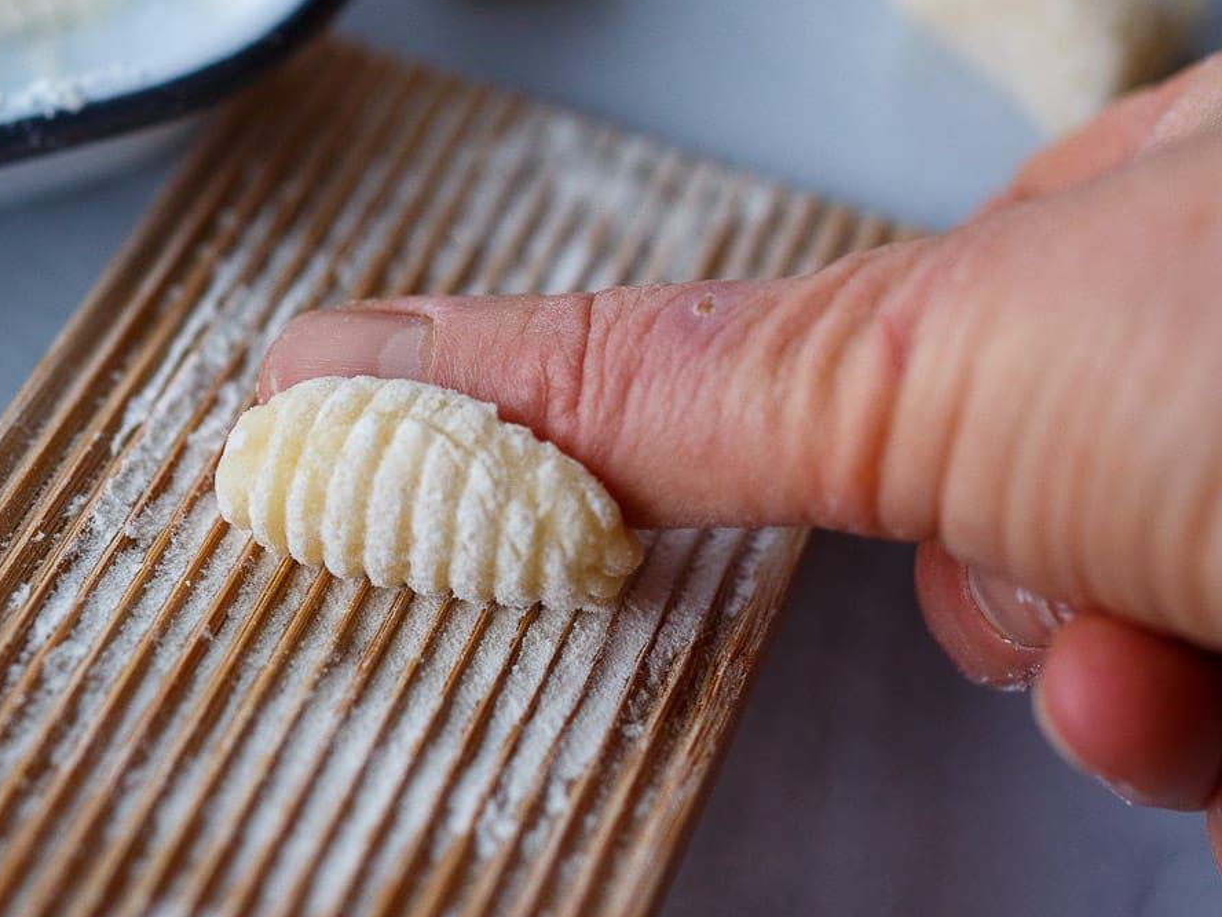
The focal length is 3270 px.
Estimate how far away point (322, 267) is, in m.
0.287
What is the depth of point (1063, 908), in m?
0.280
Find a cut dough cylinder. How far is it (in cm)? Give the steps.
Pixel: (423, 494)
Edge pixels: (224, 445), (641, 554)
Apparent size = sqrt((641 - 224)**2 + (554 - 445)**2) = 431 px
Actual size ~ 3.3 cm
Depth = focal length * actual size / apparent size = 3270 * 3.3 / 431 = 25.0 cm
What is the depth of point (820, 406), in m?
0.240
